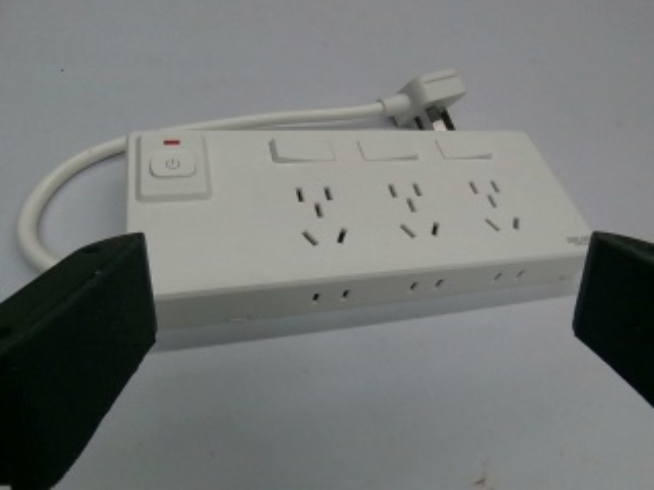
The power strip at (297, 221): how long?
roughly 20.7 cm
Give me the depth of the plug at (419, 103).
roughly 24.6 cm
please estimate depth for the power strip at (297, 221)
roughly 18.3 cm
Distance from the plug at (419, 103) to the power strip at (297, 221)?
roughly 11.2 cm
